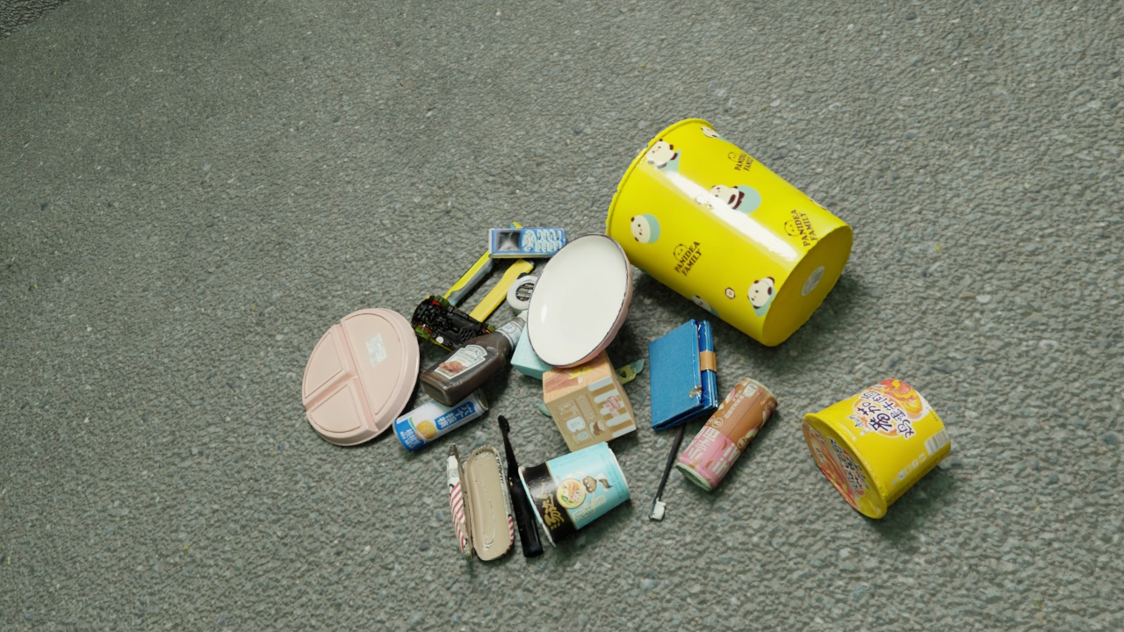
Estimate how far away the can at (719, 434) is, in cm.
102.3
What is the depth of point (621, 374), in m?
1.141
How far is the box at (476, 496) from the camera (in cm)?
109.2
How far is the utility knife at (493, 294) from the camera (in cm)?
128.7
